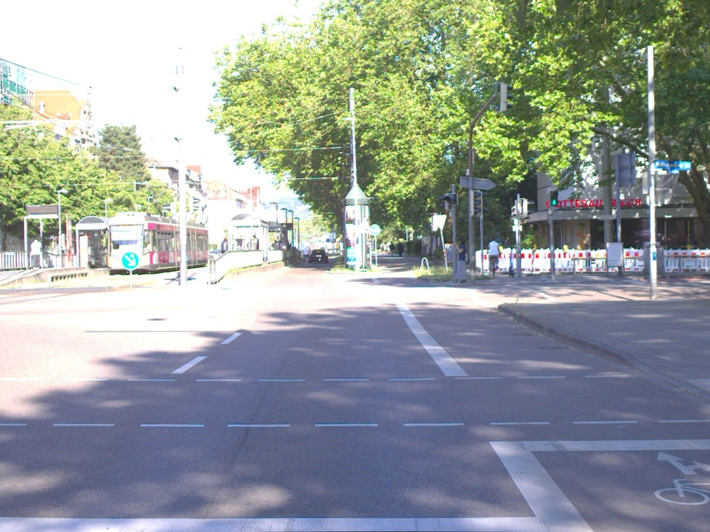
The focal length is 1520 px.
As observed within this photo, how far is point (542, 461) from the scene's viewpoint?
1057 cm

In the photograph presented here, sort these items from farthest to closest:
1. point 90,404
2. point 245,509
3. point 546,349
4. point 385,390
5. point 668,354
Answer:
1. point 546,349
2. point 668,354
3. point 385,390
4. point 90,404
5. point 245,509

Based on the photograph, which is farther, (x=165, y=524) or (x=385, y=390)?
(x=385, y=390)

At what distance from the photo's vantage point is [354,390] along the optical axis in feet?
50.8

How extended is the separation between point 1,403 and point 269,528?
6.49 m

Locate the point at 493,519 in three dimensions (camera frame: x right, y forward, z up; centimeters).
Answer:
(78, 852, -141)

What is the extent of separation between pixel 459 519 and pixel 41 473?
3056 mm

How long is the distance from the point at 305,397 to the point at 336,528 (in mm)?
6737

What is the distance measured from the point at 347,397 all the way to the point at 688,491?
5.89 meters

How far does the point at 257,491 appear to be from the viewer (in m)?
9.29

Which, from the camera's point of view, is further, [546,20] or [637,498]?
[546,20]

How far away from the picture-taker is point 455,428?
1242cm

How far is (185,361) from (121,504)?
10.7 meters

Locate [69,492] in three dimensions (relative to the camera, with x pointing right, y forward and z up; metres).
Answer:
(-1.77, 9.42, -1.39)

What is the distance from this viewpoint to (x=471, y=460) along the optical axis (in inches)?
419

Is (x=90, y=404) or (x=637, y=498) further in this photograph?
(x=90, y=404)

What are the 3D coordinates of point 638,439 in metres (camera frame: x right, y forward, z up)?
(2.19, 11.69, -1.33)

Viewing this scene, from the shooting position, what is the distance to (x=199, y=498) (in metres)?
9.16

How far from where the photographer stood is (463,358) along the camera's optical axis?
2027cm

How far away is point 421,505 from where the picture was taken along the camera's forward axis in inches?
349

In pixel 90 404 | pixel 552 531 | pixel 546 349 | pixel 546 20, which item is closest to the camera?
pixel 552 531

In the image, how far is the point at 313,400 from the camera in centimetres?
1447

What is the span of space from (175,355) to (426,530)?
1270cm
